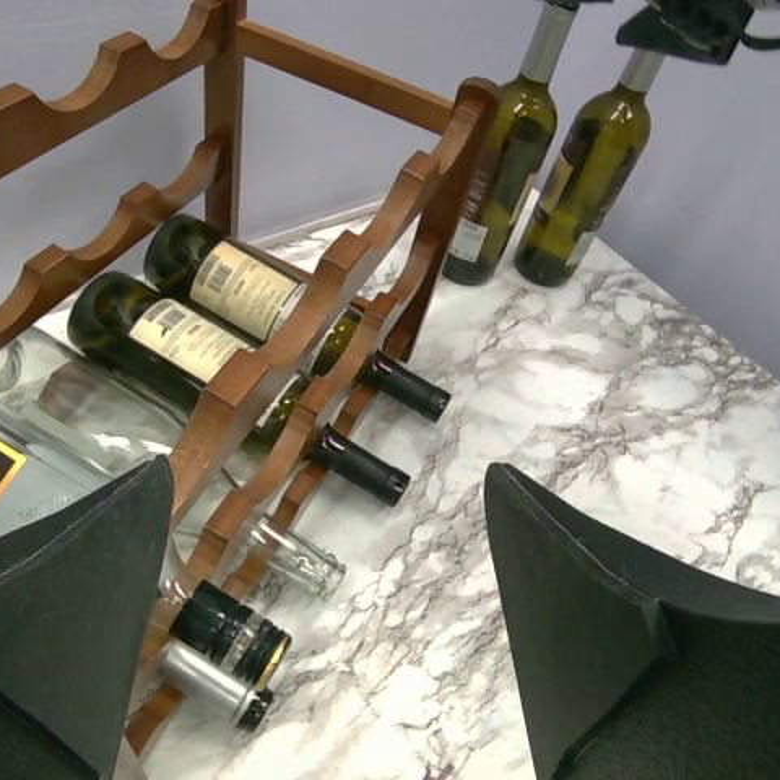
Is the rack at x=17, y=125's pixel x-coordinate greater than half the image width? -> No
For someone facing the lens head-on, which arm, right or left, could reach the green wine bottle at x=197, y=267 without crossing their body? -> Right
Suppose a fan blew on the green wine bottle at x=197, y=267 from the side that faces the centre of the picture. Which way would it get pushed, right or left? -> Left
